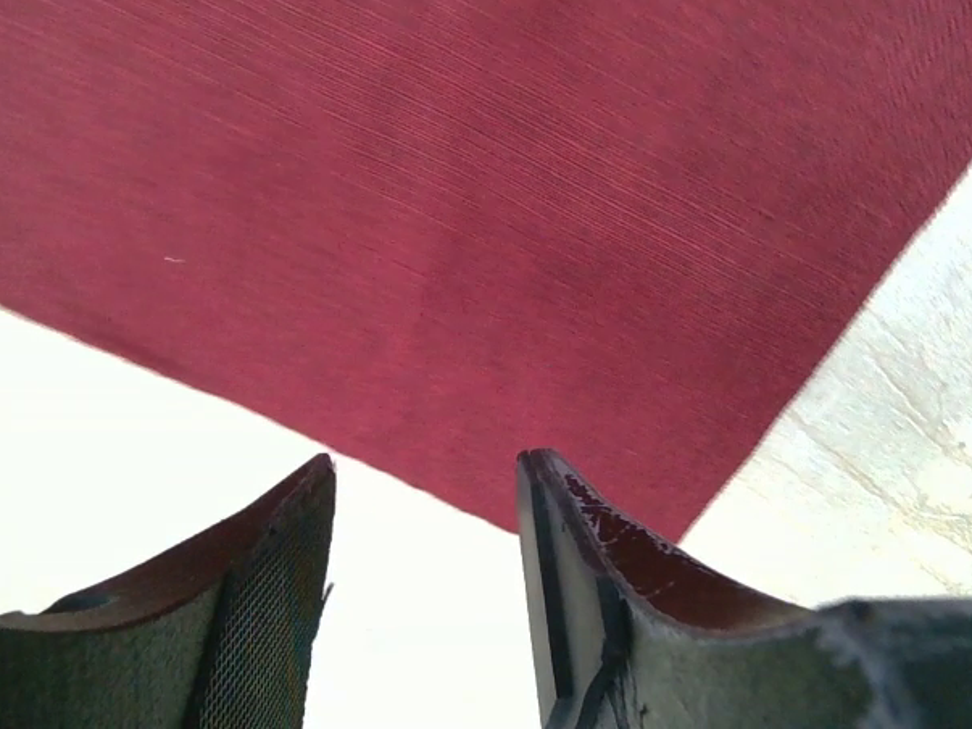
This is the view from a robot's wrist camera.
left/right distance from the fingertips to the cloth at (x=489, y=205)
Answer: Right 1.2 centimeters.
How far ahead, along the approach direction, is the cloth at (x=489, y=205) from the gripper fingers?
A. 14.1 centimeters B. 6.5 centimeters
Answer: B
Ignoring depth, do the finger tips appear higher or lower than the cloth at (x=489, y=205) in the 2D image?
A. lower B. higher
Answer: A
